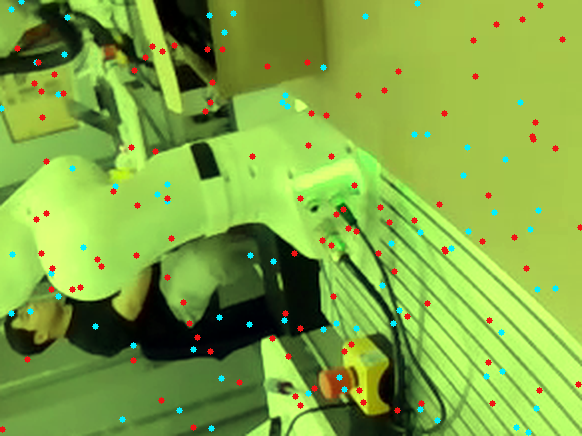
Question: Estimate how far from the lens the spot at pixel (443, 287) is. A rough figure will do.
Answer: 30 inches.

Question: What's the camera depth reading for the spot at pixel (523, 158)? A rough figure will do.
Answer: I'd estimate 13 inches.

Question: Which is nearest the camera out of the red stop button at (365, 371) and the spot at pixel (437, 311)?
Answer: The spot at pixel (437, 311) is closest.

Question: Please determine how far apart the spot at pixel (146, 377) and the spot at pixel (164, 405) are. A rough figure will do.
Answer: 10 inches

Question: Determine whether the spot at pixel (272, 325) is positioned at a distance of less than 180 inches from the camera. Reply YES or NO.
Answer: YES

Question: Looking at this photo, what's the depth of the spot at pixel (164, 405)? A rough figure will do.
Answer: About 146 inches from the camera.

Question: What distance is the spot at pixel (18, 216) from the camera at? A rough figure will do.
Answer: It's roughly 31 inches from the lens.

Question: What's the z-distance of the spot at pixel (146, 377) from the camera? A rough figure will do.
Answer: 154 inches, roughly.

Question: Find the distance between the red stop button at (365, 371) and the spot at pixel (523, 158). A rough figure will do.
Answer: Around 24 inches.

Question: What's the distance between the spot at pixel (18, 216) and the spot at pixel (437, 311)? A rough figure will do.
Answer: approx 19 inches

